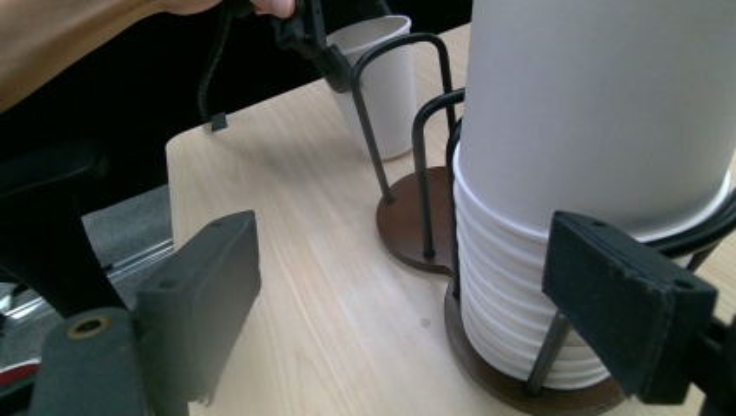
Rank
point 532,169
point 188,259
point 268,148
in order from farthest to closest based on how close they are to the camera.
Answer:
point 268,148, point 532,169, point 188,259

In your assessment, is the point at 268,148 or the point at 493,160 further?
the point at 268,148

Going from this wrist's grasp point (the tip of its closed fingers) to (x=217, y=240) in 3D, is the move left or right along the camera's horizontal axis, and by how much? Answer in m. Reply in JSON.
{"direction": "left", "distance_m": 0.041}

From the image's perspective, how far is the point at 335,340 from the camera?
24.0 cm

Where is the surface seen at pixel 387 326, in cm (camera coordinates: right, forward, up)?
(1.3, 24.1, -7.6)

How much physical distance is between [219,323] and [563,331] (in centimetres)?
11.0

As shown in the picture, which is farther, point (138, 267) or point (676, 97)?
point (138, 267)

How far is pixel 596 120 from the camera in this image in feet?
0.304

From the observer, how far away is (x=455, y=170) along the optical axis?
0.148 m

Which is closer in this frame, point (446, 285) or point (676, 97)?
point (676, 97)

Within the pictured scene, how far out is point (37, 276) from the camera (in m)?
0.437

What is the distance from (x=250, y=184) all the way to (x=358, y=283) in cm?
18.1

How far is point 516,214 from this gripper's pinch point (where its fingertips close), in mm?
40

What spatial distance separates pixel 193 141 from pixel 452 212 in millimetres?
409

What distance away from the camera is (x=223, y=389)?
0.232m

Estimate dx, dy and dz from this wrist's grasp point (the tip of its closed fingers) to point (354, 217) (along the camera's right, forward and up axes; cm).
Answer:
(-1.9, 20.7, -0.2)

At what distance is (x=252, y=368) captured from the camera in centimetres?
23.9

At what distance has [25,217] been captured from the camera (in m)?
0.381

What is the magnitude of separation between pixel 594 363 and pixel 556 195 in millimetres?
102

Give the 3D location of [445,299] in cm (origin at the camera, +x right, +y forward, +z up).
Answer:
(4.9, 23.6, -5.7)

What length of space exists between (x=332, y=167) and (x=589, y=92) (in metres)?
0.303

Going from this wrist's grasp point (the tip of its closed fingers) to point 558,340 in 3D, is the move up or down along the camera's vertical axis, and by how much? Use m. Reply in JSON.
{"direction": "down", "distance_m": 0.043}

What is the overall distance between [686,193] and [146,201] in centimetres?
178.7

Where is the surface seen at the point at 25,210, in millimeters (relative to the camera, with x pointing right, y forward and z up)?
(-339, 371, -3)

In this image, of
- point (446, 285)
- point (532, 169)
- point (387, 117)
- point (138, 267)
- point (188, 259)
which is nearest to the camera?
point (188, 259)

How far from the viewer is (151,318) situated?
0.208 ft

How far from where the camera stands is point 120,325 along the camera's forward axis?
2.35 inches
